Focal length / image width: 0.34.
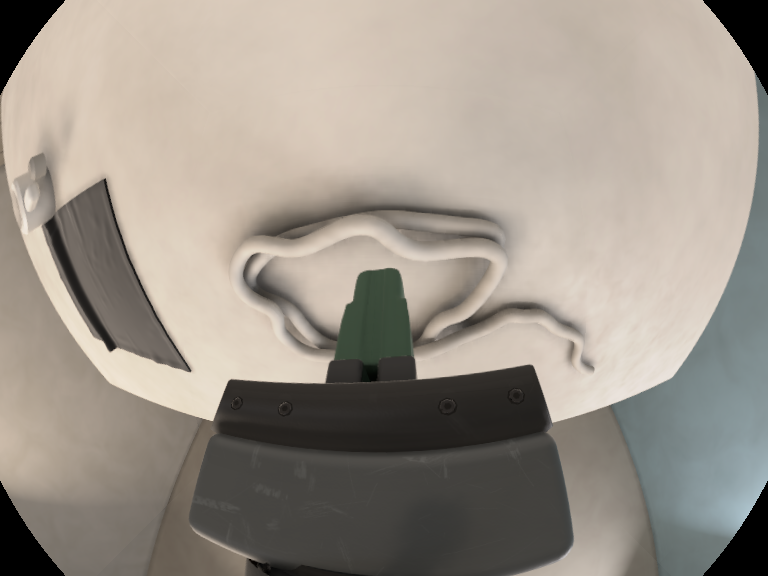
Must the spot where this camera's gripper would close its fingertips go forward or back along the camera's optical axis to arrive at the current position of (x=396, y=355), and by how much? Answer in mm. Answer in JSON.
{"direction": "back", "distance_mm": 52}

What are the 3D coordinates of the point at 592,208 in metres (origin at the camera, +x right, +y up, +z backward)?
(0.182, 0.069, -0.167)

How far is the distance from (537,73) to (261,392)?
24.0 cm

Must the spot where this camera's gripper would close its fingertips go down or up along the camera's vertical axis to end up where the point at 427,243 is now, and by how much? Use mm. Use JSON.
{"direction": "up", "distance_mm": 36}

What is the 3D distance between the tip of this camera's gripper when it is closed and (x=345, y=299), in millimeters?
112

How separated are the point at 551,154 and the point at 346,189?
160 millimetres

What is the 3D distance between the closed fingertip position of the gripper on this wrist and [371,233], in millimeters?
50

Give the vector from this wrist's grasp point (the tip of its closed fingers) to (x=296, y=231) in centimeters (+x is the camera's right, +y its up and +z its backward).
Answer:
(-6.8, 4.9, -5.9)

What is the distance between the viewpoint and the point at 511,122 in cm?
14.2

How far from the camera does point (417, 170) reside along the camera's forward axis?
17.0 cm

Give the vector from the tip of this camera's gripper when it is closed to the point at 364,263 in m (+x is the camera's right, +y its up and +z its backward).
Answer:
(-0.017, 0.026, -0.084)

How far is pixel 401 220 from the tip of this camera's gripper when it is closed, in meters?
0.072

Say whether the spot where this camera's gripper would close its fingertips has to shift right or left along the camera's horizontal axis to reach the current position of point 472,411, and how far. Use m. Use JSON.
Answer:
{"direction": "right", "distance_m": 0.021}

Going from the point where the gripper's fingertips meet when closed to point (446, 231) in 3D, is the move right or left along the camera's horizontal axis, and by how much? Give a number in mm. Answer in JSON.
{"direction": "right", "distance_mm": 45}

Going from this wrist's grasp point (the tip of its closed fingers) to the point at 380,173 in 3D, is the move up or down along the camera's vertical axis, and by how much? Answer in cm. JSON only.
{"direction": "up", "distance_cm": 8.7}

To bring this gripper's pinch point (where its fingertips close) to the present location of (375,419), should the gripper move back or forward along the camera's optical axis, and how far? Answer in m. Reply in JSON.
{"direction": "back", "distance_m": 0.074}

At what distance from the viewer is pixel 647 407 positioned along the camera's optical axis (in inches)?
42.98

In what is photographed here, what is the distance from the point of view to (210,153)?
0.163 m

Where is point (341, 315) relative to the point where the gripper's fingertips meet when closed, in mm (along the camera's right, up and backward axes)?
(-42, -21, -118)

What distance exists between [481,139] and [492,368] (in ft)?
0.814
